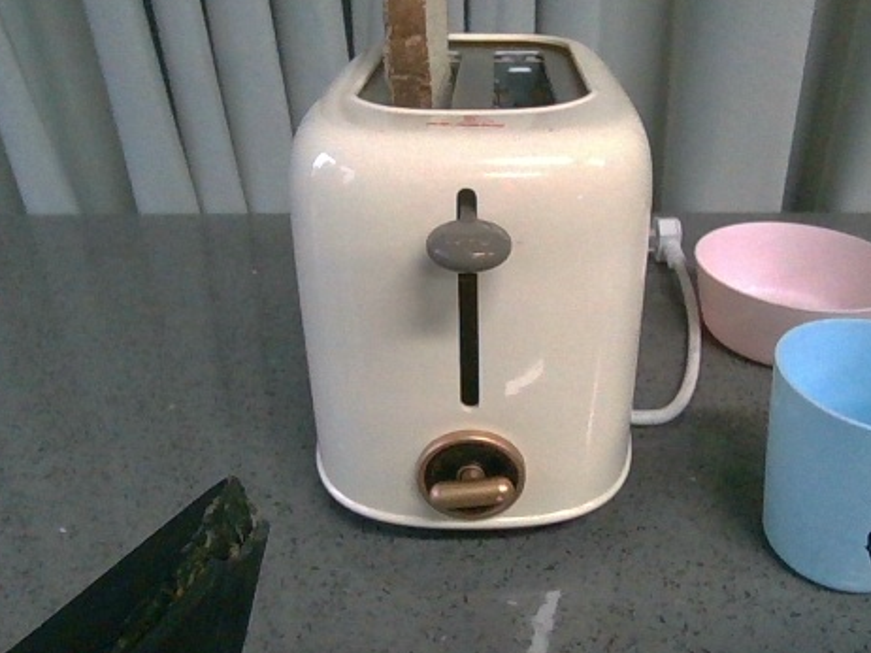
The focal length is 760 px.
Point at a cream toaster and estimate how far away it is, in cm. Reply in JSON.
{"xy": [472, 234], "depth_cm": 20.9}
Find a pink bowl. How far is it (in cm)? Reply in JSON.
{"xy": [773, 276], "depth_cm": 48.4}
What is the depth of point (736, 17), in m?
0.54
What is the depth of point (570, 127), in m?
0.24
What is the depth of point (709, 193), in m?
0.62
